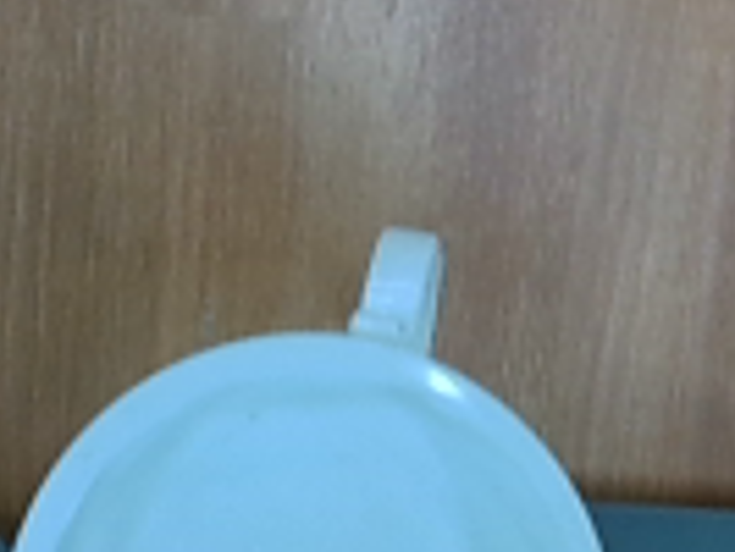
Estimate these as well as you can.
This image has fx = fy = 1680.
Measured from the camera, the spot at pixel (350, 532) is 191 mm away.
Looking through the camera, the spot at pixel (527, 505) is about 186 mm away.
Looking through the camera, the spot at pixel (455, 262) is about 316 mm away.
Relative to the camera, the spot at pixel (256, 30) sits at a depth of 307 mm.
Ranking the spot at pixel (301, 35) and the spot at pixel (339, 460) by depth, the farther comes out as the spot at pixel (301, 35).
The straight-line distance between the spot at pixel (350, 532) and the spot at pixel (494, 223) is 133 mm.
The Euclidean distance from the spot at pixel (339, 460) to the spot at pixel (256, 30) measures 135 mm.
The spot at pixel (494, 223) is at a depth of 316 mm.
